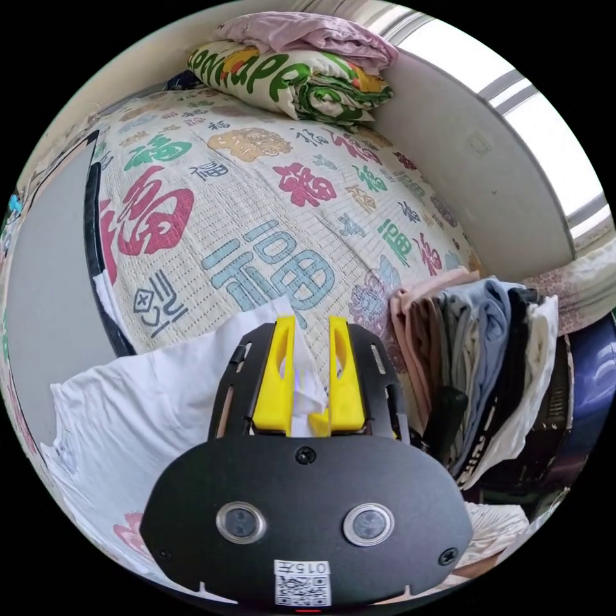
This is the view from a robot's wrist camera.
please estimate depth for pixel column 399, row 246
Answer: 564 mm
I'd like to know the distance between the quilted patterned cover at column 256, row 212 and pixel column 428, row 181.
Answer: 1372 mm
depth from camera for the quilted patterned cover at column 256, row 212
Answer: 388 mm
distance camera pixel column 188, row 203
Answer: 325 mm
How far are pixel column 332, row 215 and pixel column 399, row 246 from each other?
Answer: 269 mm
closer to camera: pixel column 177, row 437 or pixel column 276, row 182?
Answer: pixel column 177, row 437
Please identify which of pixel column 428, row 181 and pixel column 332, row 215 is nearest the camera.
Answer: pixel column 332, row 215
